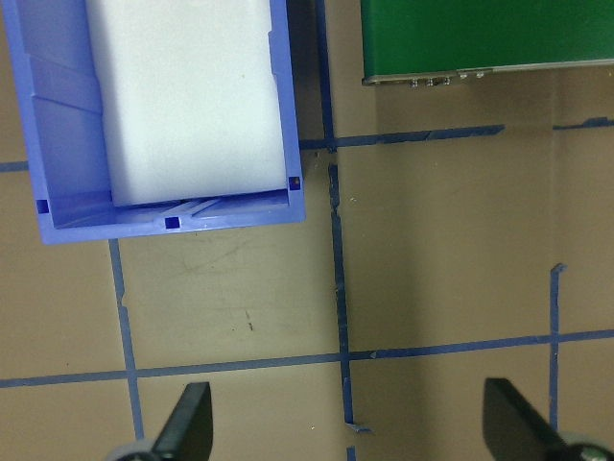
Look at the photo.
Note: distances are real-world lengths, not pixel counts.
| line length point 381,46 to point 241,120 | 145mm |
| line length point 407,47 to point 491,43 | 74mm |
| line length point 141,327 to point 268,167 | 230mm |
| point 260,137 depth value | 430mm |
